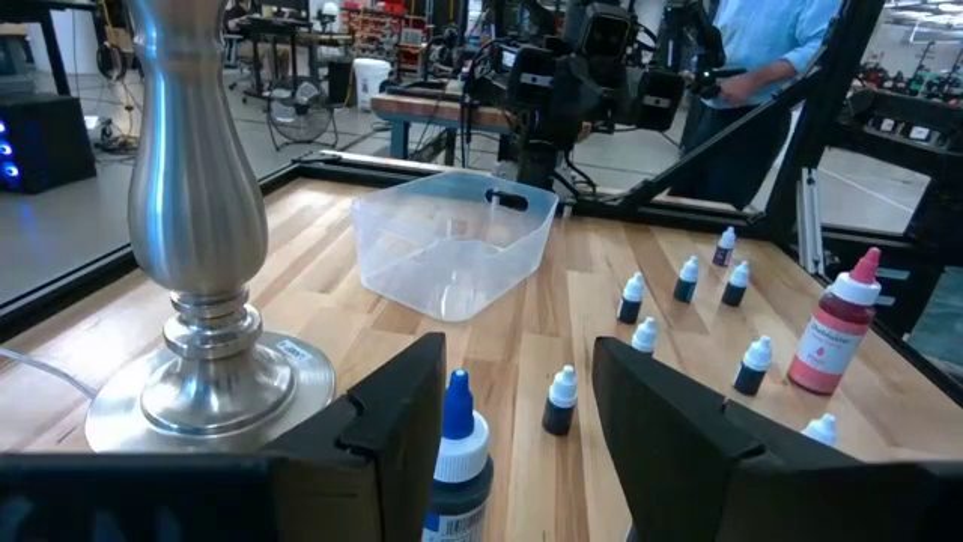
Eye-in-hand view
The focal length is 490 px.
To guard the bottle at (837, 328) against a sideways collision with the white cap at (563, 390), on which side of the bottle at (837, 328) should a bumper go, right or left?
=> left
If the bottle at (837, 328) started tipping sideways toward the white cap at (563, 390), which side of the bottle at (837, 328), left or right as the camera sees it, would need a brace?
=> left
